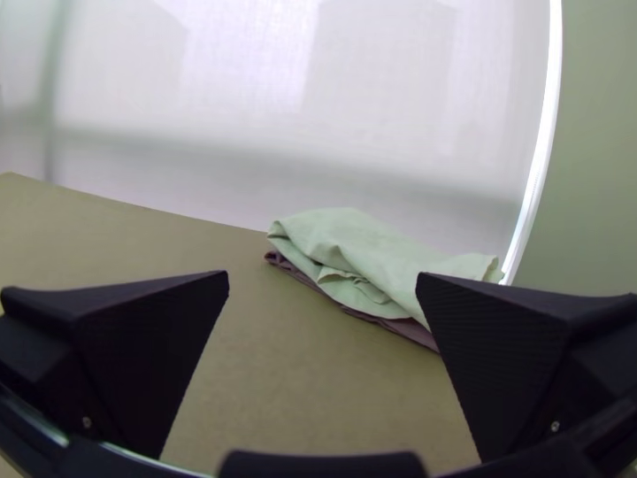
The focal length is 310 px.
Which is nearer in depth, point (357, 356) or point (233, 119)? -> Pretty sure it's point (357, 356).
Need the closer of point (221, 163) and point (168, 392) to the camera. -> Point (168, 392) is in front.
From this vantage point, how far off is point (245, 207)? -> It's roughly 61.7 centimetres from the lens.
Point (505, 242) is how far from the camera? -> About 64.8 centimetres from the camera.
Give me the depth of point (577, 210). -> That's 62.1 centimetres.
